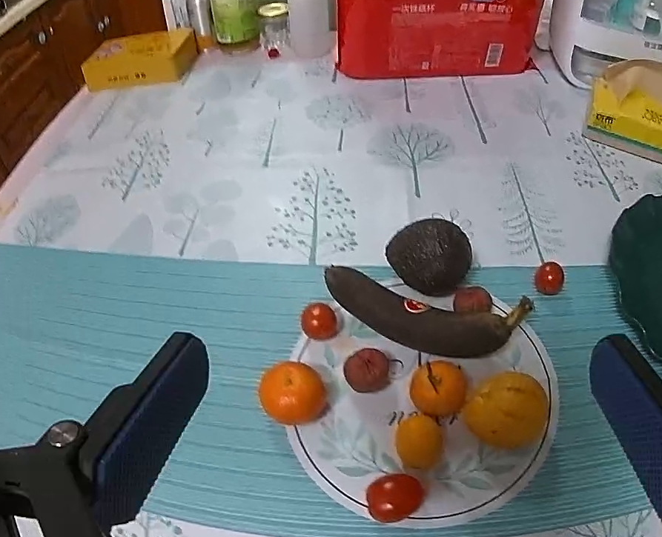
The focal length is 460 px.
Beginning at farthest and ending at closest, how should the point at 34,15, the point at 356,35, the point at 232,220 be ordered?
the point at 34,15 → the point at 356,35 → the point at 232,220

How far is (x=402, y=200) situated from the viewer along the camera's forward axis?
43.8 cm

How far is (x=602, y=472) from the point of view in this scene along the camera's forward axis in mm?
260

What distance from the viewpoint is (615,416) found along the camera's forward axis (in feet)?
0.294

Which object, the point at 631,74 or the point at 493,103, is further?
the point at 493,103

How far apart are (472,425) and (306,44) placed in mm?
577

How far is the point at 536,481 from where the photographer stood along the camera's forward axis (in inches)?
10.48

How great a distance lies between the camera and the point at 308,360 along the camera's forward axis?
13.49 inches

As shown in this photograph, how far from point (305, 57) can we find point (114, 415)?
656 millimetres

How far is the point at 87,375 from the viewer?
340 mm

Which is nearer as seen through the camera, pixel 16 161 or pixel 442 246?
pixel 442 246

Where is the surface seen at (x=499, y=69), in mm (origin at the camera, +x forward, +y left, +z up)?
(574, -237, 282)

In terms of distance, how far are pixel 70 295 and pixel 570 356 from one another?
445mm

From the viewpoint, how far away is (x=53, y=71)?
1346 mm

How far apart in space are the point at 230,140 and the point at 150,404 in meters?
0.471

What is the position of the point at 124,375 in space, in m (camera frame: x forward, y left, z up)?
(0.341, 0.170, -0.090)

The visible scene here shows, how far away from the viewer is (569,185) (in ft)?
1.429

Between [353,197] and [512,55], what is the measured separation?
0.340 metres

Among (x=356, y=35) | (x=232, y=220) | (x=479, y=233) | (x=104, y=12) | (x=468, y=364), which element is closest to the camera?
(x=468, y=364)

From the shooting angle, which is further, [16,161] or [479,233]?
[16,161]

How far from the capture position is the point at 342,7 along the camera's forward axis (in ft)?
1.644

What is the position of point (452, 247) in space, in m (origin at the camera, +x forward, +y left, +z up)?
(0.336, -0.091, 0.015)

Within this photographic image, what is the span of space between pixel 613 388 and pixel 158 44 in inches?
28.96
